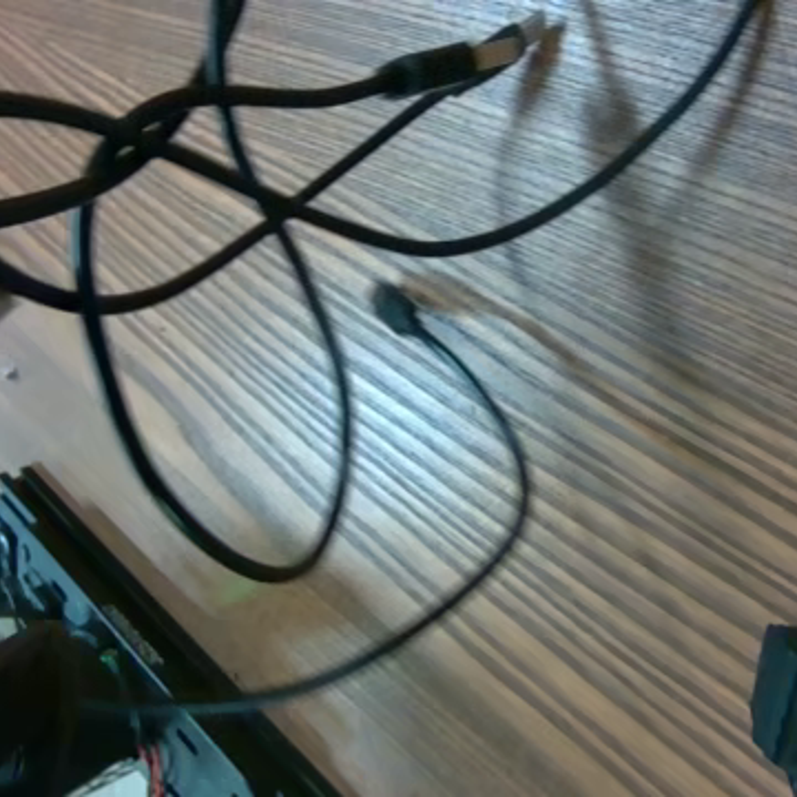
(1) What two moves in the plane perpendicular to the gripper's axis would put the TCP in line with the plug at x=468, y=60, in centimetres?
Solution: right 1.0, up 7.3
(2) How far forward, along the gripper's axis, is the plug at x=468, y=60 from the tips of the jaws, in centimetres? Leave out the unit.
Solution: 13.1
